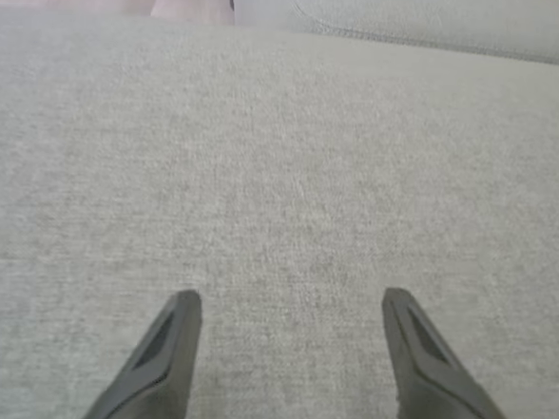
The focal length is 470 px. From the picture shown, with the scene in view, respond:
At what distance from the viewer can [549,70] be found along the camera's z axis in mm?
316

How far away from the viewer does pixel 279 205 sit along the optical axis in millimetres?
156

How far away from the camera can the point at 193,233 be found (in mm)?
141

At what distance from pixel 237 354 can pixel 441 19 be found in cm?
53.7

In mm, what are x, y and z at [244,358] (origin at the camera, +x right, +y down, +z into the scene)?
(-8, 36, 110)

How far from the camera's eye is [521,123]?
0.753 feet

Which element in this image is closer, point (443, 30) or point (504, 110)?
point (504, 110)

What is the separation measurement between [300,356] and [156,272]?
46 mm

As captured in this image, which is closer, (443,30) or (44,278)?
(44,278)

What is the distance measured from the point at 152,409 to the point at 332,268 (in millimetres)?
75

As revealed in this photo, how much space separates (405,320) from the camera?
0.304 feet

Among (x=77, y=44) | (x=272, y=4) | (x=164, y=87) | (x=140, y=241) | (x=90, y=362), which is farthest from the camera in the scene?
(x=272, y=4)

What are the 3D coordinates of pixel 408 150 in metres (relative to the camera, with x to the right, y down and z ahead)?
(0.053, -0.024, 0.194)

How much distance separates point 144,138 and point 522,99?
7.97 inches

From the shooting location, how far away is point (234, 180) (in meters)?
0.164

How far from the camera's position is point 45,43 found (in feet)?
0.805

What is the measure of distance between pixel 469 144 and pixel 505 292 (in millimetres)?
86

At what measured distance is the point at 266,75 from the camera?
9.40 inches

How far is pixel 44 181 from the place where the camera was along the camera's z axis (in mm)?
151

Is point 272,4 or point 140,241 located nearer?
point 140,241

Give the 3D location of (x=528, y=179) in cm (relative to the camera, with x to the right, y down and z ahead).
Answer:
(10.0, -1.2, 18.7)

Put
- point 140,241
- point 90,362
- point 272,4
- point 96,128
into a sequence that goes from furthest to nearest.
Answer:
point 272,4
point 96,128
point 140,241
point 90,362
